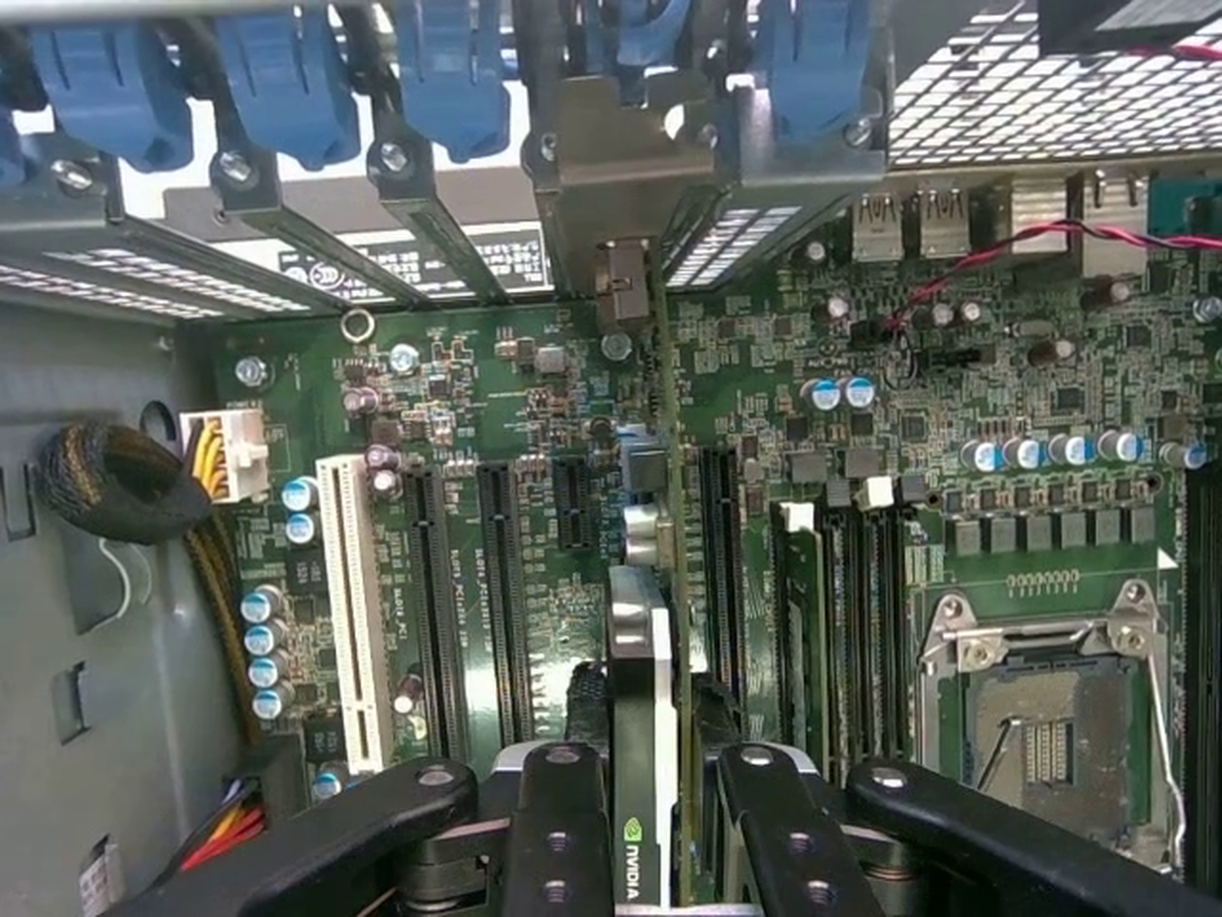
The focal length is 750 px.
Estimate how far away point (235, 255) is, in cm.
13.1
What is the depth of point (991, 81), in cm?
12.3
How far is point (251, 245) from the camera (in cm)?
12.6
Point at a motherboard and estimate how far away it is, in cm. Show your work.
Location: (913, 535)
Endpoints: (241, 560), (1182, 560)
Size in the image = 1182 - 241 = 941 px
Physical size ≈ 27.4 cm
Depth = focal length * physical size / size in the image = 750 * 27.4 / 941 = 21.8 cm
